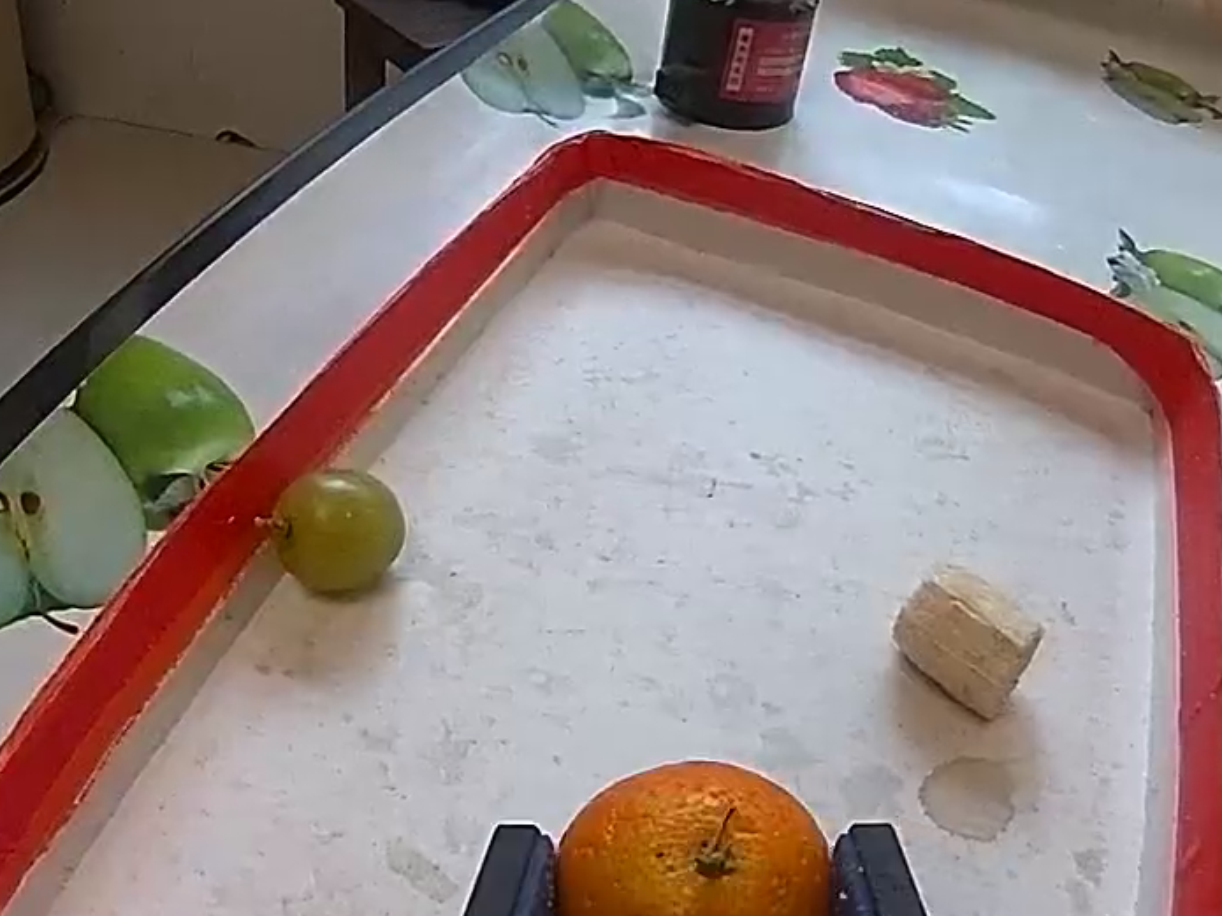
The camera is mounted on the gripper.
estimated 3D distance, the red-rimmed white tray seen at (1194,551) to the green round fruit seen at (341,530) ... 204 millimeters
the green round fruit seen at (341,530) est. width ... 28 millimeters
